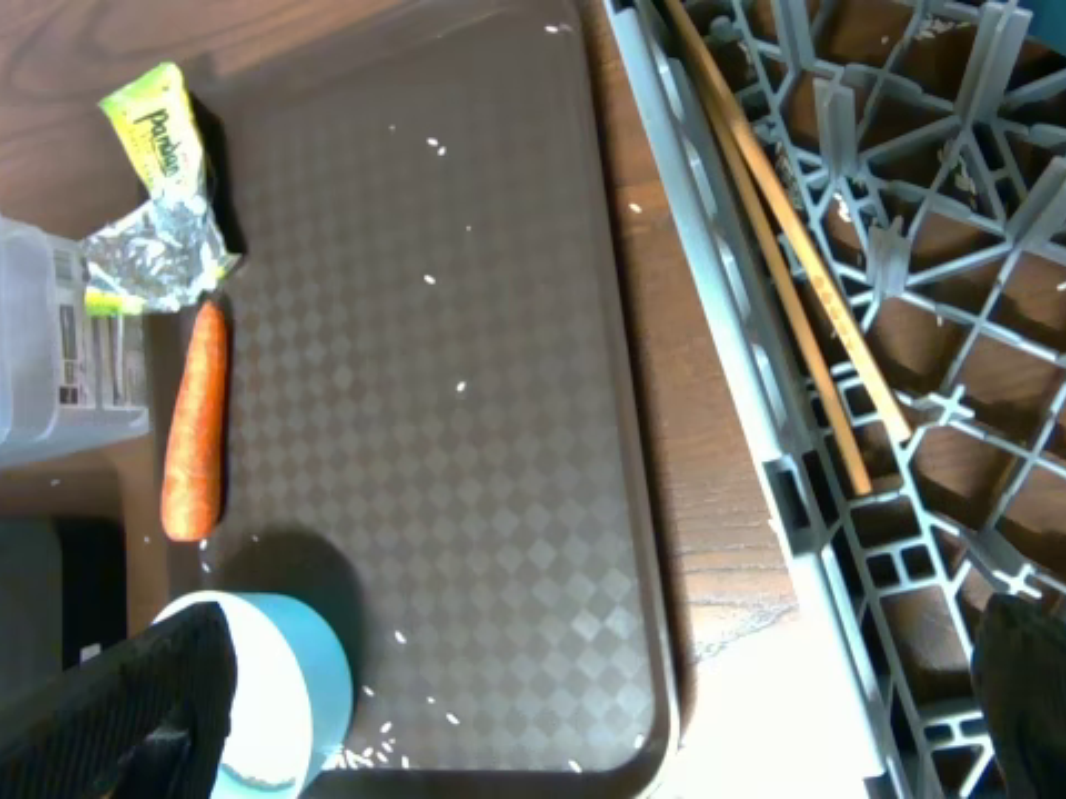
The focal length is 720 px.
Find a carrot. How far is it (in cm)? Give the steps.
Location: (198, 418)
Edges: (189, 541), (200, 310)
Size in the image = sqrt((200 - 189)^2 + (541 - 310)^2) = 231 px
Physical size: about 13.2 cm
Distance from the camera = focal length * physical size / size in the image = 720 * 13.2 / 231 = 41.1 cm
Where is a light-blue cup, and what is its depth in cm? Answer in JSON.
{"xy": [292, 709], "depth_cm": 34.0}
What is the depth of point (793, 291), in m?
0.294
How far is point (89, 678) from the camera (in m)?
0.071
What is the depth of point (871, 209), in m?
0.295
